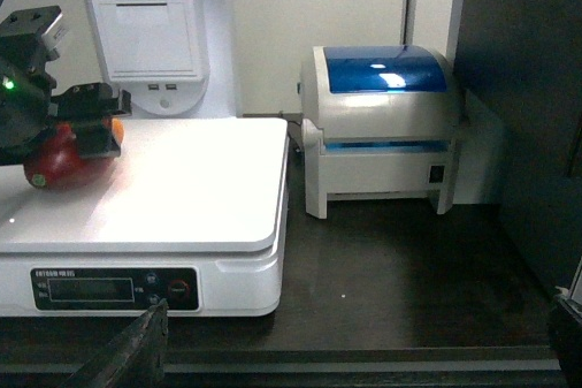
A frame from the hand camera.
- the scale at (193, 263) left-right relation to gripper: Left.
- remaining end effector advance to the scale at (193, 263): 21.0 cm.
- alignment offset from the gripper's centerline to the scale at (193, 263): Left by 10.0 cm / down by 14.1 cm.
